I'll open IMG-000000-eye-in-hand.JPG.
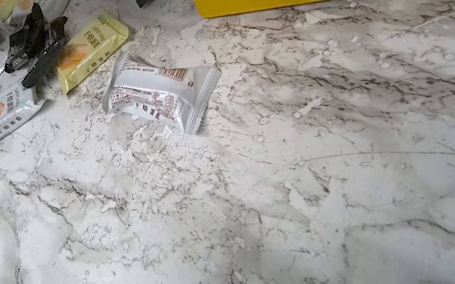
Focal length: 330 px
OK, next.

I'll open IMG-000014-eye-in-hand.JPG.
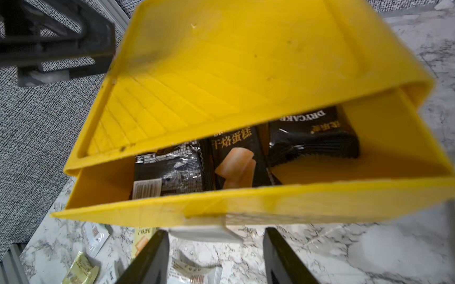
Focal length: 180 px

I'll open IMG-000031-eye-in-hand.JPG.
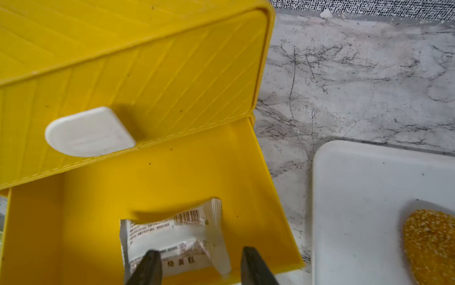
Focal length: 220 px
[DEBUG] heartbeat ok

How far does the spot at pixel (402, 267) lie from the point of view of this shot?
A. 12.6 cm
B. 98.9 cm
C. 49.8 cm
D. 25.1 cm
D. 25.1 cm
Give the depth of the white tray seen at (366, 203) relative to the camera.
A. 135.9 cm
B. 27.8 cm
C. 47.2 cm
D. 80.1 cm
B. 27.8 cm
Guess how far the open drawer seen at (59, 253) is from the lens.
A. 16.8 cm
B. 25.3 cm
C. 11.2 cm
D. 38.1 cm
A. 16.8 cm
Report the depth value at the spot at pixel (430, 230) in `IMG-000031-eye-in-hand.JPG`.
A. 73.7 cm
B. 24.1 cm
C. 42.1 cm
B. 24.1 cm
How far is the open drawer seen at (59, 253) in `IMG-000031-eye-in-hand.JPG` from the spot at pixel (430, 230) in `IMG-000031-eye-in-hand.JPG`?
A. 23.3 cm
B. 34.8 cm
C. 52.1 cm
B. 34.8 cm
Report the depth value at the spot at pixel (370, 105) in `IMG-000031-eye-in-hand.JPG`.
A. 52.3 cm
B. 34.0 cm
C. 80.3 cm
B. 34.0 cm
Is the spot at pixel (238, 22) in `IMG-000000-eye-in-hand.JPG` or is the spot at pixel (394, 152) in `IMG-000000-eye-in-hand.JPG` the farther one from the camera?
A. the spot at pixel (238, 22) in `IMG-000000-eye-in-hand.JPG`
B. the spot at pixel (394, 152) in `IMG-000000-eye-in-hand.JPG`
A. the spot at pixel (238, 22) in `IMG-000000-eye-in-hand.JPG`
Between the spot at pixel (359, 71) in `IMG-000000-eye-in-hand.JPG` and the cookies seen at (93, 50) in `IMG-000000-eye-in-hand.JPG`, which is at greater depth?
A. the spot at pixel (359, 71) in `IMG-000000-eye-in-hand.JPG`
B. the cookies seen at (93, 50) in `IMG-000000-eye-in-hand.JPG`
B. the cookies seen at (93, 50) in `IMG-000000-eye-in-hand.JPG`
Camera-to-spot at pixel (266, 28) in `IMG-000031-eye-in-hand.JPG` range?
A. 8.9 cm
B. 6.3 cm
A. 8.9 cm
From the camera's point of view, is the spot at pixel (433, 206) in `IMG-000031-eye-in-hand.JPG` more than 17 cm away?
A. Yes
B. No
A. Yes
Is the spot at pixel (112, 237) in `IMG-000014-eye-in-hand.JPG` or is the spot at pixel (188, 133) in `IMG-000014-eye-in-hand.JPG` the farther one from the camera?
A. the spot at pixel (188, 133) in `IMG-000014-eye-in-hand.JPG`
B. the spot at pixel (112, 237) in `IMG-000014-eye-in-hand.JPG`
B. the spot at pixel (112, 237) in `IMG-000014-eye-in-hand.JPG`
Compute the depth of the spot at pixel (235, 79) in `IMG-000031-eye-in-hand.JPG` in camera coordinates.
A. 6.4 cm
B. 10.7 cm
B. 10.7 cm
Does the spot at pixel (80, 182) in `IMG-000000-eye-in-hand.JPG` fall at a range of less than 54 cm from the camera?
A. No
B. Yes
B. Yes
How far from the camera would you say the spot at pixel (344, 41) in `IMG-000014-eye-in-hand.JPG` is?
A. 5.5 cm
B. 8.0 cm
B. 8.0 cm
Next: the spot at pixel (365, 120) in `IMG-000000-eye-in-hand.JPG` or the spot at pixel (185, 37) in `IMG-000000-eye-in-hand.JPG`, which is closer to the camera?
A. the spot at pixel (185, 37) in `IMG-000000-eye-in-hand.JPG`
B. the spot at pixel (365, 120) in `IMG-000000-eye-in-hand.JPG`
B. the spot at pixel (365, 120) in `IMG-000000-eye-in-hand.JPG`
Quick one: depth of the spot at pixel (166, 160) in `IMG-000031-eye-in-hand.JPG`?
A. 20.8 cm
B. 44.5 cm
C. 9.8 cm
A. 20.8 cm
